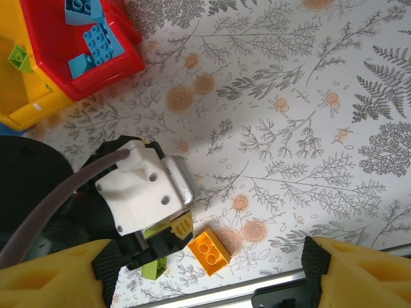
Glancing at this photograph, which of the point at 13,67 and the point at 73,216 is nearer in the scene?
the point at 73,216

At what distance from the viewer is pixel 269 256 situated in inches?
12.19

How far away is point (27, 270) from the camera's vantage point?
6.8 cm

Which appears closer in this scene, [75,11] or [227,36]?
[227,36]

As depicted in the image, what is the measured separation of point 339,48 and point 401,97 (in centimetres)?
8.8

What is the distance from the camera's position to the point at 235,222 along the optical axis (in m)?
0.322

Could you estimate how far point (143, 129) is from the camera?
36.1 centimetres

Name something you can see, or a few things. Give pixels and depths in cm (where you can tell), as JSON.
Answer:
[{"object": "red bin", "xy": [106, 74], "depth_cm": 33.6}, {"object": "green brick", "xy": [153, 266]}]

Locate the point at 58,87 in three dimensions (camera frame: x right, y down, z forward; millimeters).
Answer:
(-204, -91, 341)

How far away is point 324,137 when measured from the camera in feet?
0.970

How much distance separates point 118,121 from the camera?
37.3cm

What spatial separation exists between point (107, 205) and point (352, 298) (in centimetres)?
19.2

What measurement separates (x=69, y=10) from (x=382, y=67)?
419mm

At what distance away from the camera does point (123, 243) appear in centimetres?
22.4

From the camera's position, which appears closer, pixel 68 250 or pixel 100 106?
pixel 68 250

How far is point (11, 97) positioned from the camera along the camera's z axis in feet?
1.284

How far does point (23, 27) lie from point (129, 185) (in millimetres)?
294

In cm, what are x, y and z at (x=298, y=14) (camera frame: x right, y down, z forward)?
(11.3, -17.2, 30.7)
